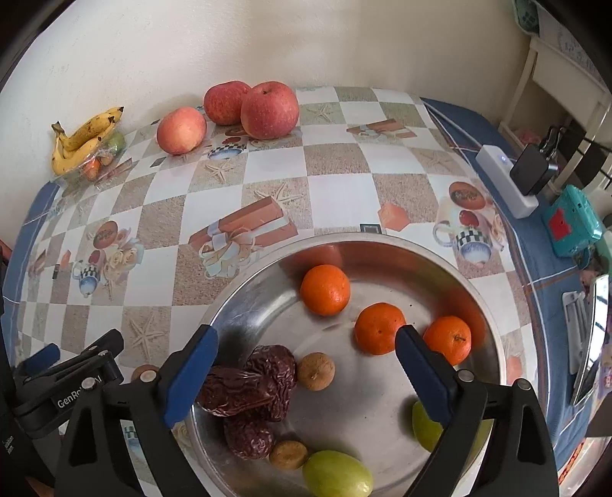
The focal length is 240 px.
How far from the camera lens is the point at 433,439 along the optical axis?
0.330ft

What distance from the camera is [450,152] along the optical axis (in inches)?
9.68

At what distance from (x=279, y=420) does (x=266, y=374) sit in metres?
0.037

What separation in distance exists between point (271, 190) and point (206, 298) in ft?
0.374

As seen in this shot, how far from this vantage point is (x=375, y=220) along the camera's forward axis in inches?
7.81

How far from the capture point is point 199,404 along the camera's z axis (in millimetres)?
112

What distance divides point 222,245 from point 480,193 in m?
0.276

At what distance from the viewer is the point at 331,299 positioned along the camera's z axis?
14.9 cm

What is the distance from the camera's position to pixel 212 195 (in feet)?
0.710

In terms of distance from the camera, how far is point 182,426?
0.131 m

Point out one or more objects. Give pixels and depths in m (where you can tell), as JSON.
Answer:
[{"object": "tablet", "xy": [589, 340]}, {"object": "white power strip", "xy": [505, 180]}, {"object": "teal box", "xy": [570, 222]}, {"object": "steel plate", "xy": [383, 249], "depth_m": 0.161}]

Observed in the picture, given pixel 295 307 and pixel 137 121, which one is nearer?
pixel 295 307

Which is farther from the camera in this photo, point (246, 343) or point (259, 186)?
point (259, 186)

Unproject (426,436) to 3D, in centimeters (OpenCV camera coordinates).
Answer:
(7.9, 11.3, 10.6)

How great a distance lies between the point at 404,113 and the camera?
281 mm

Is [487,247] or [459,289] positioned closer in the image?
[459,289]

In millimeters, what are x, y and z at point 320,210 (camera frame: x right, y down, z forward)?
(14, -45, 202)

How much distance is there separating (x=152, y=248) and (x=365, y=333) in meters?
0.209
